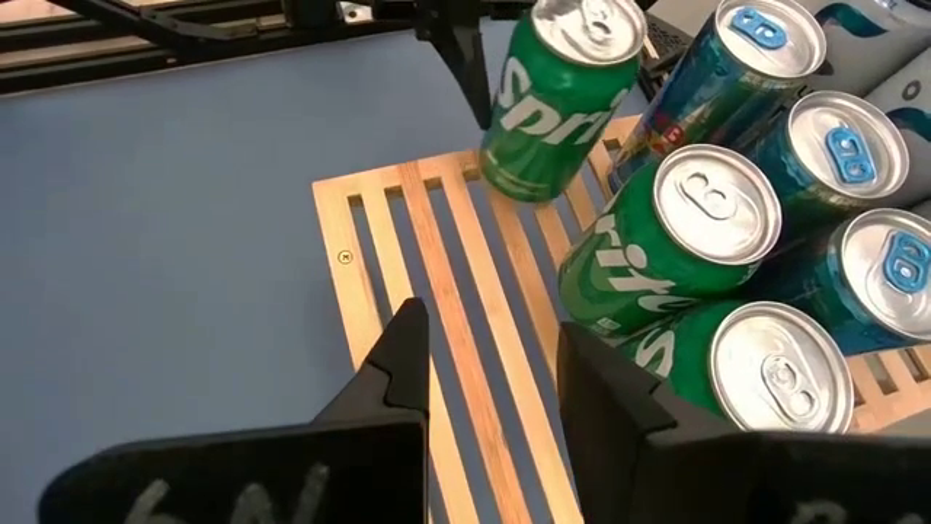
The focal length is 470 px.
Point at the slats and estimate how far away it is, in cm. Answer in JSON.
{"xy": [435, 291], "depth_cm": 29.2}
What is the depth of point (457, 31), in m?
0.29
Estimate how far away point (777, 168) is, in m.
0.19
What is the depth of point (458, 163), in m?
0.32
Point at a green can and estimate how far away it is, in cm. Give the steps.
Location: (560, 95)
Edge pixels: (500, 80), (617, 111)
Apparent size = √((617 − 500)² + (111 − 80)²) = 121 px
Actual size ≈ 5.9 cm
Depth = focal length × actual size / apparent size = 470 × 5.9 / 121 = 22.9 cm
